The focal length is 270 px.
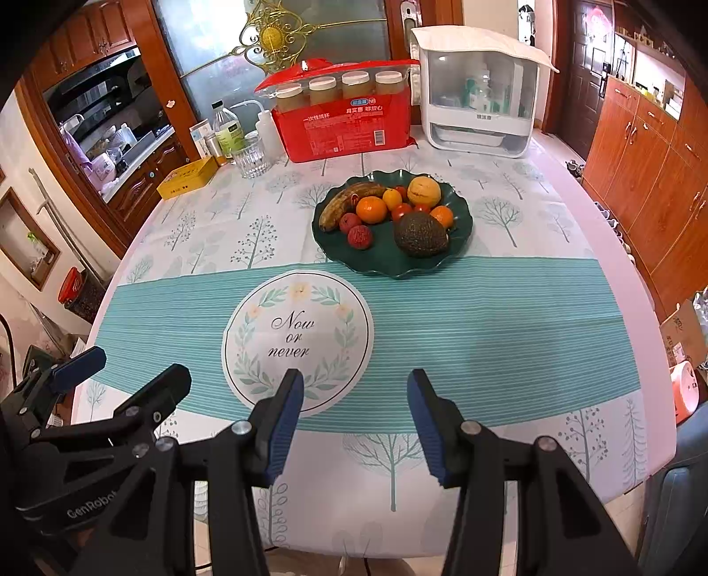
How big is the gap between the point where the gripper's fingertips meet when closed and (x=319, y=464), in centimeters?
17.9

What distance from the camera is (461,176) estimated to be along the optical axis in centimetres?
45.9

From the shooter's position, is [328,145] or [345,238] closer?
[345,238]

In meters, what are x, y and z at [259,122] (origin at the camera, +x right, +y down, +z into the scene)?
(-0.242, -0.459, 0.538)

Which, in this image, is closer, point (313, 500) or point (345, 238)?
point (313, 500)

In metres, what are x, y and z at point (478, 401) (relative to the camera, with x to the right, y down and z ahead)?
(0.133, 0.104, 0.256)

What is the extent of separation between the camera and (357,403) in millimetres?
276

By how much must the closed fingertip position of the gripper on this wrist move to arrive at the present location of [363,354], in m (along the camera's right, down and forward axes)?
(0.009, 0.020, 0.176)

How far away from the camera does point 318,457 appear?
0.820ft

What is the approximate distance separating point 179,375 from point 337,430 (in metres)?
0.190

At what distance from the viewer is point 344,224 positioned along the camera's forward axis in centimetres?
38.3

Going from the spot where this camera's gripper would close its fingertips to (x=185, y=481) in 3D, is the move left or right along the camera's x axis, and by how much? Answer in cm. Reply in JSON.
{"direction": "left", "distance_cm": 5.3}

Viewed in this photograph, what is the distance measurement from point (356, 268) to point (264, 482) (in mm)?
300

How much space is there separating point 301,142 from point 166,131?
173.2 cm

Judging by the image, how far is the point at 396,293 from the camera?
0.341 m

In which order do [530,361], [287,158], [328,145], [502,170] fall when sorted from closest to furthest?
[530,361] → [502,170] → [328,145] → [287,158]

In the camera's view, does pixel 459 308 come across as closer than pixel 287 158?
Yes

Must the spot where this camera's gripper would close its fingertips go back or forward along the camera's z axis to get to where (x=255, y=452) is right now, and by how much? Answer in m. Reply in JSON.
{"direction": "back", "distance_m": 0.062}

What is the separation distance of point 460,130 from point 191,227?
62.8 centimetres

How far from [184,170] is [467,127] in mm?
752

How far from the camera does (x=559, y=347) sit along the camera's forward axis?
10.48 inches

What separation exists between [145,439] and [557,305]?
0.426m

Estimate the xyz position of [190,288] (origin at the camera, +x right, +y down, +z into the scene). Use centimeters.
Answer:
(-28.2, -2.7, 40.3)

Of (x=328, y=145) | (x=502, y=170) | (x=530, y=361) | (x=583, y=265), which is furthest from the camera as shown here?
(x=328, y=145)

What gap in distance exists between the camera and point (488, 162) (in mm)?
483

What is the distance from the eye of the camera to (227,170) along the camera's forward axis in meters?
0.627

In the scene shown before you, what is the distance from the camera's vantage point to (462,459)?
6.6 centimetres
